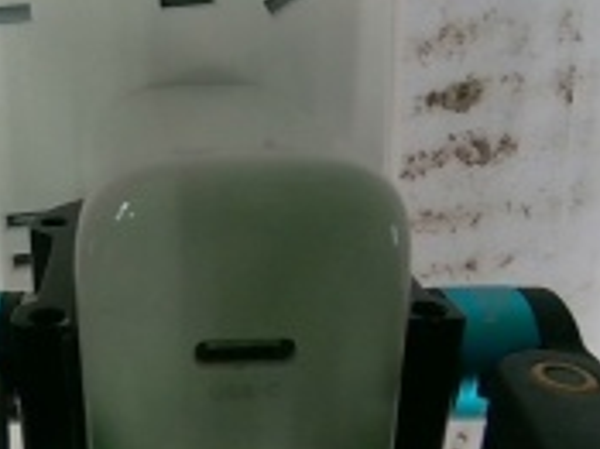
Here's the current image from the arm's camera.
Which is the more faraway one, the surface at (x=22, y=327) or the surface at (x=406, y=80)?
the surface at (x=406, y=80)
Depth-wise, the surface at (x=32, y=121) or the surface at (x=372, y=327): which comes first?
the surface at (x=372, y=327)
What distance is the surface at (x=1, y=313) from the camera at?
8.2 centimeters
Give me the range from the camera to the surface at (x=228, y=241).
6.9 centimeters
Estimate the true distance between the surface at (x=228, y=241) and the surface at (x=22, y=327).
2.5 centimeters
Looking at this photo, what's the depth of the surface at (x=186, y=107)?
8.1 centimeters
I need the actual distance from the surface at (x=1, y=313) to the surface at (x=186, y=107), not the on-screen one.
3.2 centimeters
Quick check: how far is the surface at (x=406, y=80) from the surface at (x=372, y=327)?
8.0 centimeters
